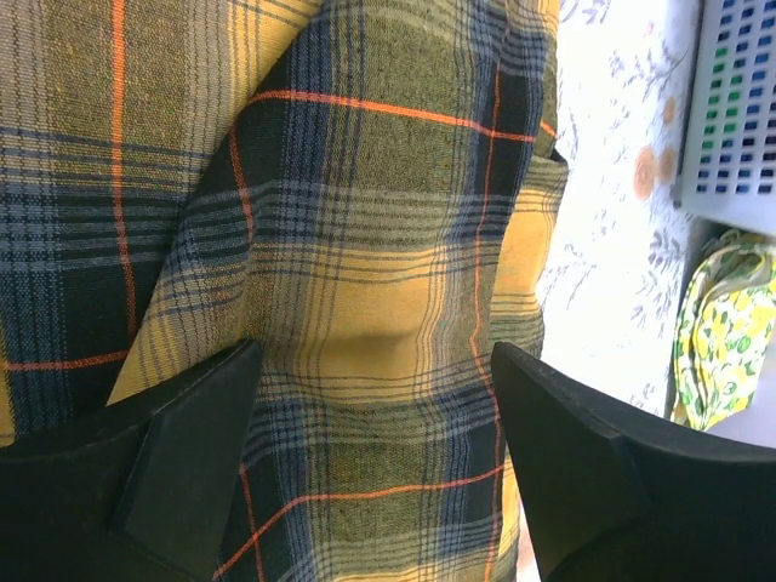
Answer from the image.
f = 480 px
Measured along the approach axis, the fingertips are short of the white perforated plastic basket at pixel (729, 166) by 204mm.
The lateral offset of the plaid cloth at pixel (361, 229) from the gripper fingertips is 4mm to the left.
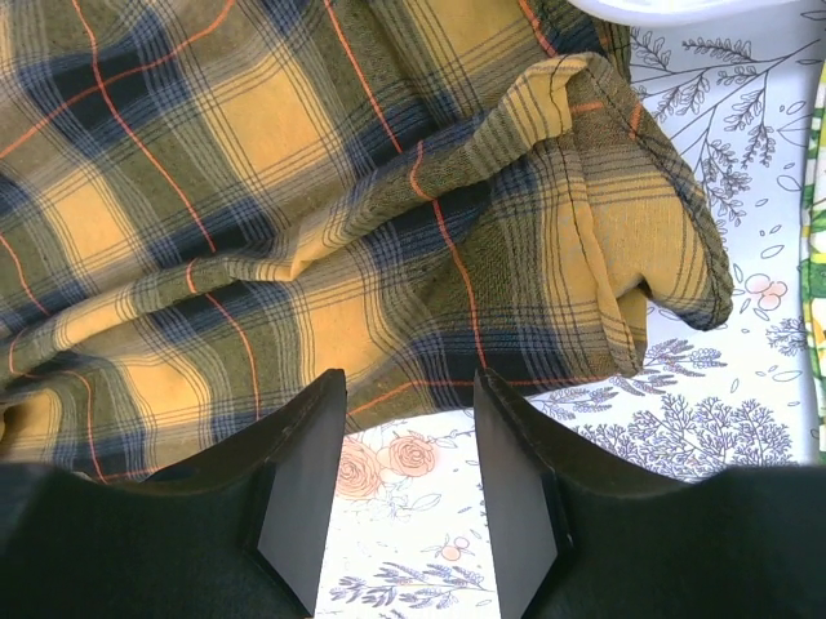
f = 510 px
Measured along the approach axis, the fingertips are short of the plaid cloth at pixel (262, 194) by 126mm.
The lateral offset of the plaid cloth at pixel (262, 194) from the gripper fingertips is 74mm to the left.
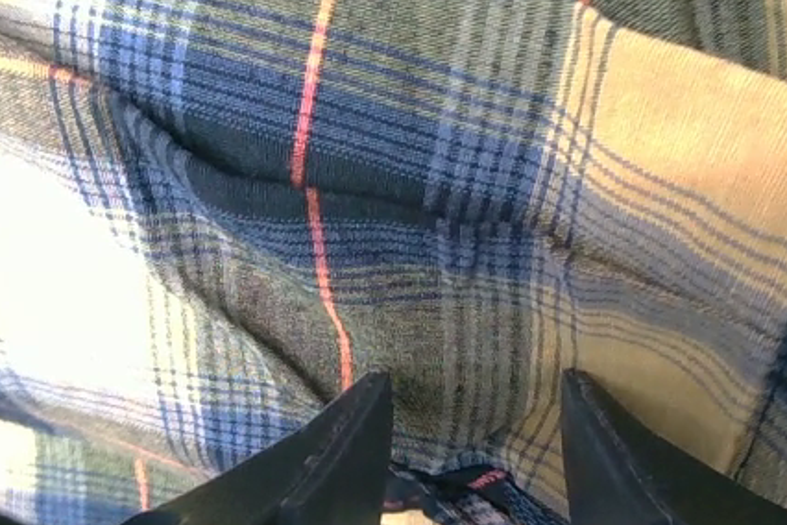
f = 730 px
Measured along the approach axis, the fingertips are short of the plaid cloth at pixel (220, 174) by 20mm.
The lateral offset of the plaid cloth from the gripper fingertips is 46mm to the left.
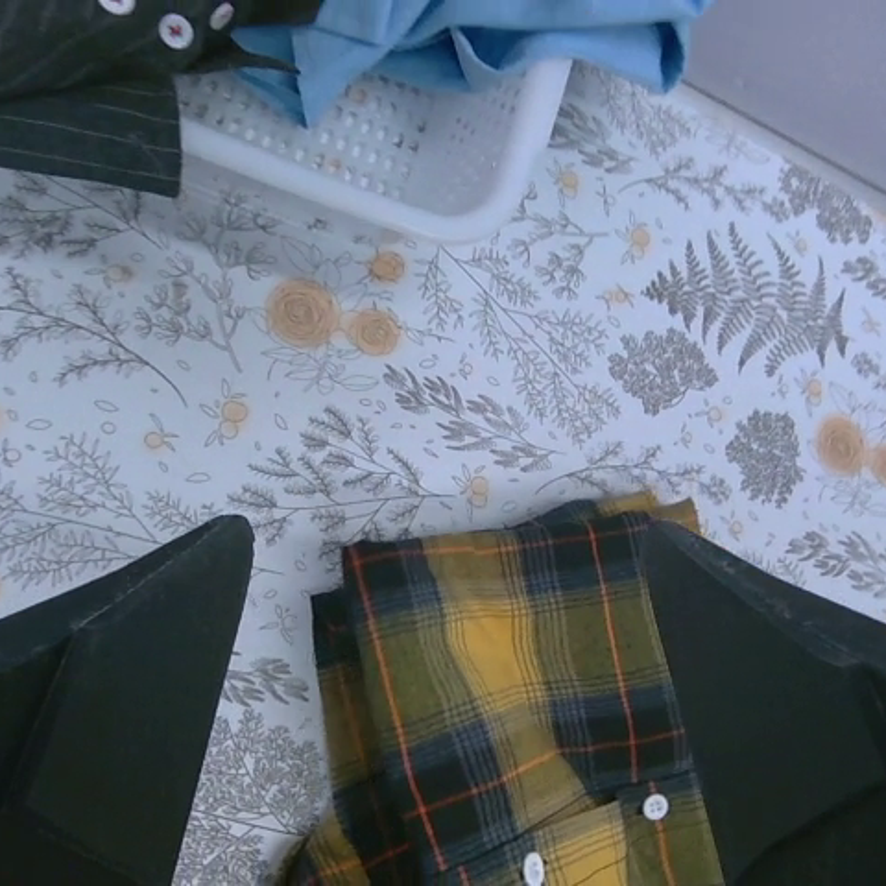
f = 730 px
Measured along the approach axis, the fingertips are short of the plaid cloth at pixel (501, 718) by 29mm.
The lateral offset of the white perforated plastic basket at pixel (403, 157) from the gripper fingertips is 29mm to the left.
